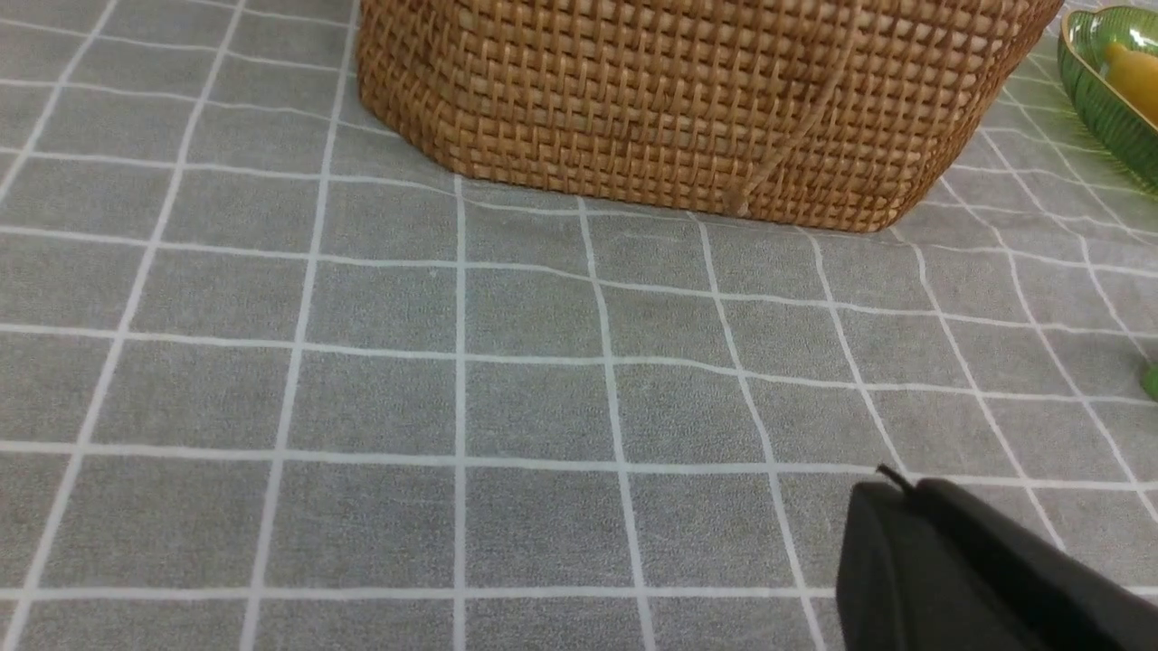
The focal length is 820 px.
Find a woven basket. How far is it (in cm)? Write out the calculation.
Pixel: (688, 99)
Endpoints: (375, 116), (982, 116)
Span in pixels = 982 - 375 = 607 px
Physical span ≈ 24.5 cm
Depth = focal length · physical span / span in pixels = 820 · 24.5 / 607 = 33.1 cm
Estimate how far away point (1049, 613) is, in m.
0.086
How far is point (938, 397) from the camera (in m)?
0.313
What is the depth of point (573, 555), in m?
0.223
